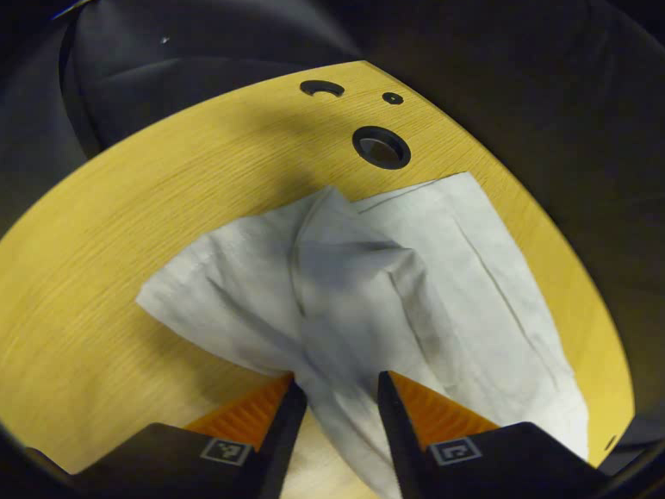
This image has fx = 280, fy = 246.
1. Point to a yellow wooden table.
(119, 213)
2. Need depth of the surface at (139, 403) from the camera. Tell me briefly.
0.113 m, roughly.
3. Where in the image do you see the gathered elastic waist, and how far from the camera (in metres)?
I'd need a view that shows the gathered elastic waist, and this one doesn't.
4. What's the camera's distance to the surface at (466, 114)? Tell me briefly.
Depth: 0.262 m.
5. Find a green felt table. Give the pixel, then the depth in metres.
I don't see the green felt table anywhere in the frame.
